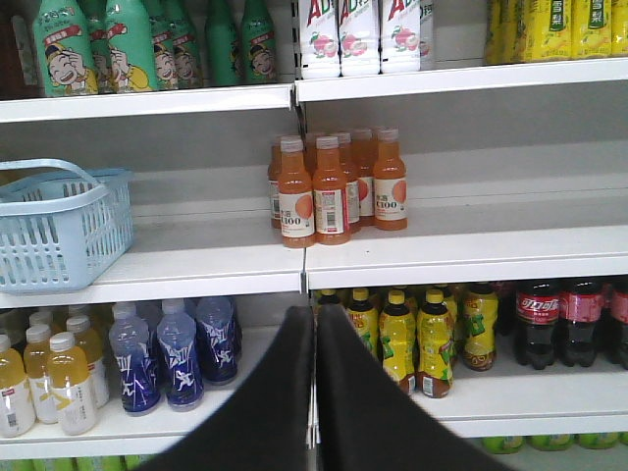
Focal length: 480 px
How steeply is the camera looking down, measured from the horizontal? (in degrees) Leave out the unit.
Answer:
20
